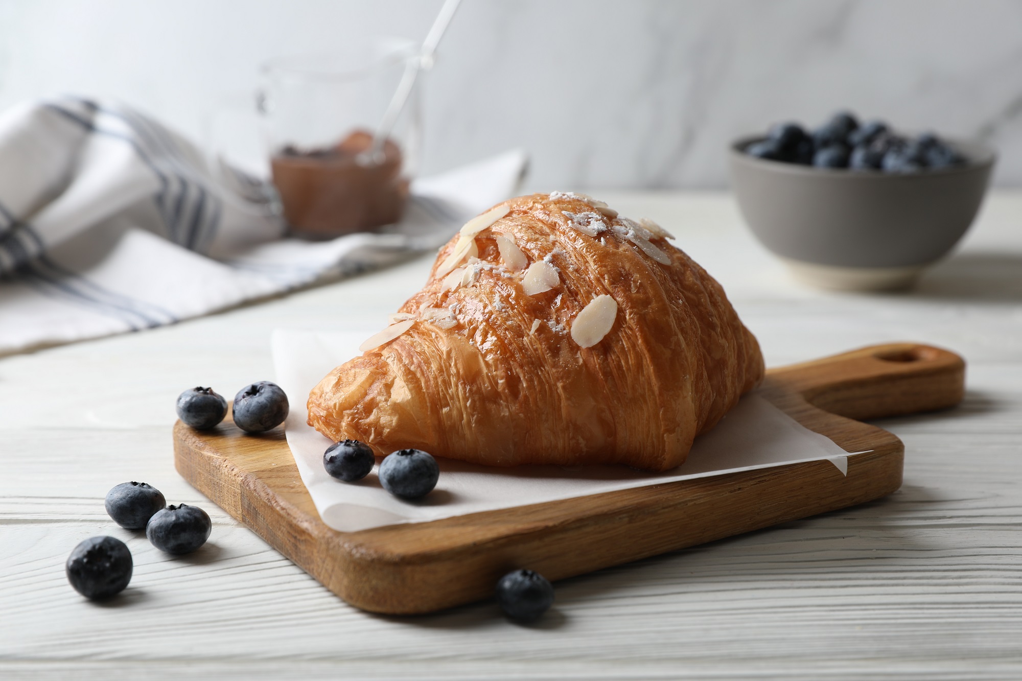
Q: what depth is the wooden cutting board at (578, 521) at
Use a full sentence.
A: The wooden cutting board at (578, 521) sits 43.3 cm from the camera.
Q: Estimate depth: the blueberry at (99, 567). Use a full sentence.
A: The distance from the camera to the blueberry at (99, 567) is 41.9 cm.
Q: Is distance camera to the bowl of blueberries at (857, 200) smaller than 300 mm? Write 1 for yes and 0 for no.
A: 0
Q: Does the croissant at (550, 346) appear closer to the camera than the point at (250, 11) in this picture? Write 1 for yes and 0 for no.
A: 1
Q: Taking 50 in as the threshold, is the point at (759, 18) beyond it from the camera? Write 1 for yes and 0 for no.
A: 0
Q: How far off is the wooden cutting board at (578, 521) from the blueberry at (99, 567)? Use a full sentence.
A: The wooden cutting board at (578, 521) lies at a distance from the blueberry at (99, 567) of about 13.0 cm.
